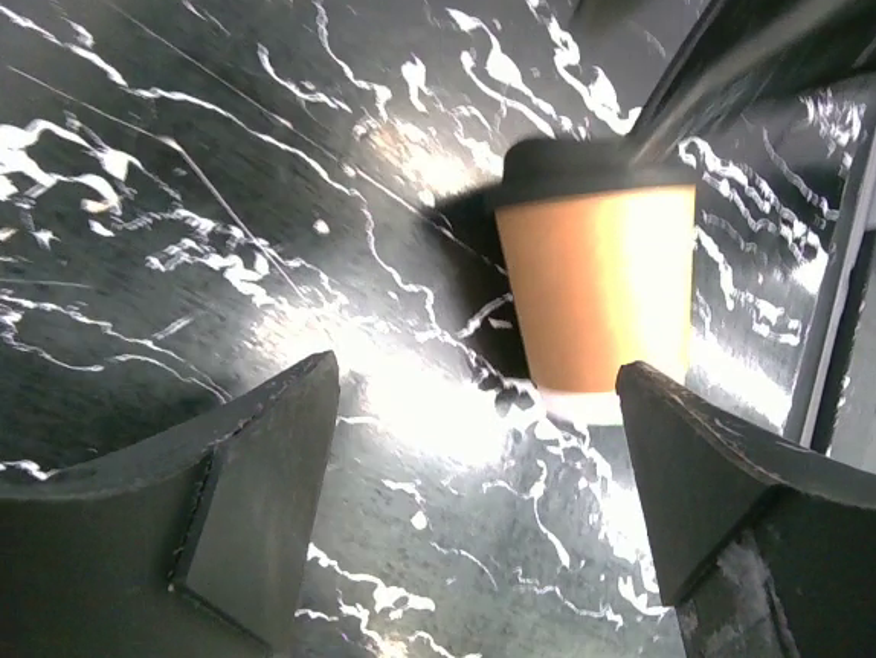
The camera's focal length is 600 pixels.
What's the z-distance of the black lid from the camera? Tell me briefly.
The camera is 21.7 centimetres from the black lid.

What is the maximum extent of the cup? Tell me briefly.
About 11.3 centimetres.

Jaw opening for the cup? Tell me briefly.
About 7.0 centimetres, judging by the image.

How far is the cup from me, looking through this camera? Tell me briefly.
Looks like 20.9 centimetres.

